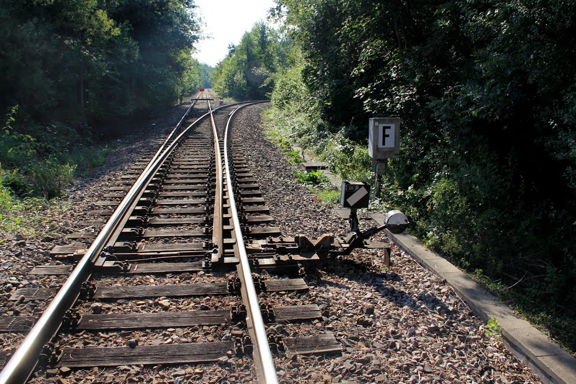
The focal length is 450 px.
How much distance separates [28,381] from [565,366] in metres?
3.65

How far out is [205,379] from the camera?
295cm

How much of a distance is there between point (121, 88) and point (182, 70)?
1052 centimetres

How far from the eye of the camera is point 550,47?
16.0 ft

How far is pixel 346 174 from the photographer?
31.7 ft

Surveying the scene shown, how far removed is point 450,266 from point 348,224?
1.92 metres

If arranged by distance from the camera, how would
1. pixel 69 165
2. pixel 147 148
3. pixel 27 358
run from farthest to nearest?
pixel 147 148 > pixel 69 165 > pixel 27 358

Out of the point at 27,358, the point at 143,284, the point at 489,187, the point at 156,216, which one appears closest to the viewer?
the point at 27,358

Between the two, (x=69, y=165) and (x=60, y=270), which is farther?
(x=69, y=165)

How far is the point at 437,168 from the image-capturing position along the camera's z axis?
7.22m

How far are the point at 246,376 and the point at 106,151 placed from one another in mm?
11940

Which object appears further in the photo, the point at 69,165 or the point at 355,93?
the point at 355,93

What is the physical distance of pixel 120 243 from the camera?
5.22 metres

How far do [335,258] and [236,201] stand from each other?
2.50 meters

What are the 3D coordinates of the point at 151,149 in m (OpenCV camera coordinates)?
(-3.87, -1.19, 12.68)

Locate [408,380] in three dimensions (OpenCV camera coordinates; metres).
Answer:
(0.83, 1.30, 3.07)

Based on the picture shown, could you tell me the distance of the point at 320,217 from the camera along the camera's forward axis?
7.02m

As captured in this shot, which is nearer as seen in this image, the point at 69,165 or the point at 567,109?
the point at 567,109

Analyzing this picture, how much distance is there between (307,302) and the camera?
4043mm

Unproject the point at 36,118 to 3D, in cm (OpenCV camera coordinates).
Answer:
(-815, -239, 1456)

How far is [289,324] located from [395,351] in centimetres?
85

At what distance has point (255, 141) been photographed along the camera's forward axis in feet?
49.5

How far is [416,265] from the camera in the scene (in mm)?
5249
